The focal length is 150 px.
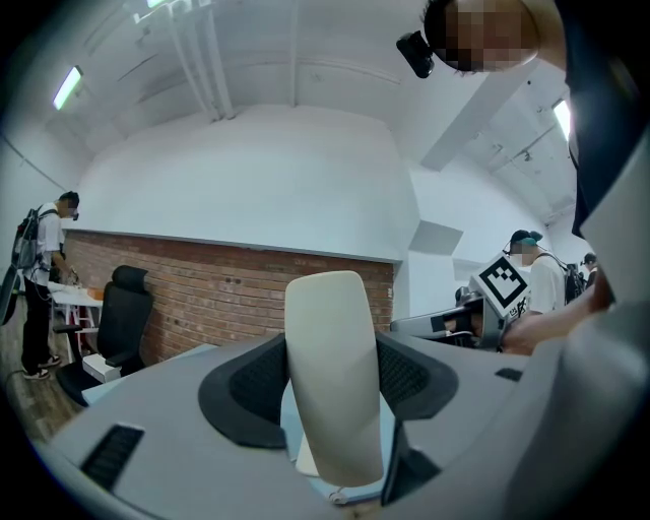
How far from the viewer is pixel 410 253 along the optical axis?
0.93 metres

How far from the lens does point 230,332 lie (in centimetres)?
83.0

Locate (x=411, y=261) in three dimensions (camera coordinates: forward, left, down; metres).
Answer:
(0.913, -0.542, 0.020)

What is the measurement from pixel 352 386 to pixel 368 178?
129.0cm

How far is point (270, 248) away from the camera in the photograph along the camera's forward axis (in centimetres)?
90.1

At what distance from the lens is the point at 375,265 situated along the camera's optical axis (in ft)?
3.54

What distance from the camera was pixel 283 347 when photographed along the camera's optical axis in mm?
84

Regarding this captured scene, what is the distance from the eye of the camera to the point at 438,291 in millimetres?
884

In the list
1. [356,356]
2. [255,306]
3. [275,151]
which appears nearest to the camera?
[356,356]

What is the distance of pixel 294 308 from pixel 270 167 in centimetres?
123.1

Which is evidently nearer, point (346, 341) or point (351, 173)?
point (346, 341)

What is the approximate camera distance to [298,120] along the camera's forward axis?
1203 mm

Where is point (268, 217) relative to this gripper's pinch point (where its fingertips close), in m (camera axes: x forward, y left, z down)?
(0.801, 0.375, -0.308)

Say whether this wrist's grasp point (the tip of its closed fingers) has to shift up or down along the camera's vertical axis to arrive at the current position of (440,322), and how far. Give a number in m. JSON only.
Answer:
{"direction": "down", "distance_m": 0.025}

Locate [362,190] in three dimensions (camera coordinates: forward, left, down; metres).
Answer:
(1.066, -0.257, -0.504)

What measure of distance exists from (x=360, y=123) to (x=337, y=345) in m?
1.98

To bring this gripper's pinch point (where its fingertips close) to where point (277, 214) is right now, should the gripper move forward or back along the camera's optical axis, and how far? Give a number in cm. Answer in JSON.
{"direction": "forward", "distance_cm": 81.4}

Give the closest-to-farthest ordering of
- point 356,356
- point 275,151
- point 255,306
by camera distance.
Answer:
point 356,356 → point 255,306 → point 275,151

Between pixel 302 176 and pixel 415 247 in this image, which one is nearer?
pixel 415 247

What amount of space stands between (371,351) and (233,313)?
1.05m

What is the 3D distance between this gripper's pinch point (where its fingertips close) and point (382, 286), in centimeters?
102.5

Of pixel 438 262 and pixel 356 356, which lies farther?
pixel 438 262

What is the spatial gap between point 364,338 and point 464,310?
0.509 feet

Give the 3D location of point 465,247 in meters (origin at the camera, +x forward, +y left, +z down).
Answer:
(1.054, -1.186, -0.095)

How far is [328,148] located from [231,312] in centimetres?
144.6

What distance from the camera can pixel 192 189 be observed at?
88.2cm

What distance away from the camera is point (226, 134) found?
1.06 metres
